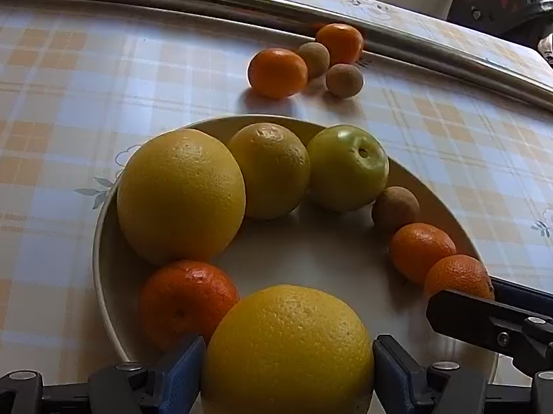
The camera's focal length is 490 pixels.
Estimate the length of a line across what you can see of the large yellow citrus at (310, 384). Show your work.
Physical size ≈ 4.6 cm
Edge pixels: (201, 372), (371, 391)
Size in the image = √((371 - 201)² + (391 - 372)²) = 171 px
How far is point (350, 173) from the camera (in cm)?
24.4
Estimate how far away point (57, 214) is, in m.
0.217
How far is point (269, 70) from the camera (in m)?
0.309
